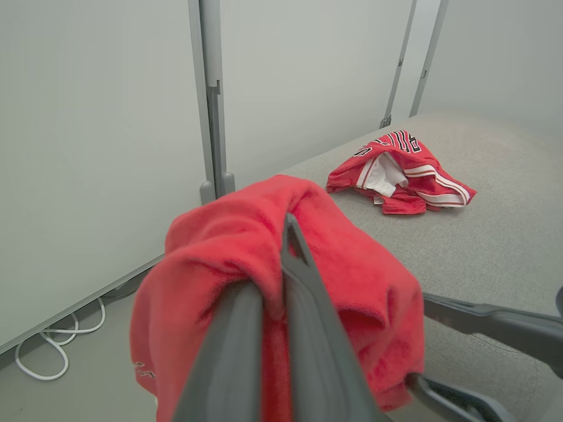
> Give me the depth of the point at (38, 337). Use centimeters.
64.2 centimeters.
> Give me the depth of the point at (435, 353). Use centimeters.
34.5 centimeters.
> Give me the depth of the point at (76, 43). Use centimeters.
44.8 centimeters.
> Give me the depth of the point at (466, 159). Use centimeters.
64.8 centimeters.
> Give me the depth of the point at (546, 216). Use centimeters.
49.4 centimeters.
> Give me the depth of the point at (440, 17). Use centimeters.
114.9 centimeters.
